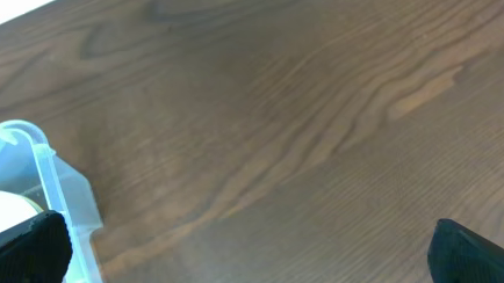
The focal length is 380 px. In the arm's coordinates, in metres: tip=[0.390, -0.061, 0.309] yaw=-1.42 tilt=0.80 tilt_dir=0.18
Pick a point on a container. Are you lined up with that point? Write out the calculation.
Container: at (4, 159)
Spot straight below the gripper: (252, 253)
Error right in the image ≈ -0.215 m
Error up in the image ≈ 0.074 m
Image right, in the arm's axes = (cos(yaw), sin(yaw)) = (cos(-1.42), sin(-1.42)) = (0.150, -0.989)
Image up, in the arm's axes = (-sin(yaw), cos(yaw)) = (0.989, 0.150)
Move = error right × image right + error up × image up = -0.215 × (0.150, -0.989) + 0.074 × (0.989, 0.150) = (0.041, 0.224) m
New position = tip + move = (0.390, -0.061) + (0.041, 0.224) = (0.431, 0.163) m
Length of the move = √(0.041² + 0.224²) = 0.228 m
Lined up (within 0.02 m)? 0.228 ≥ 0.02, so no
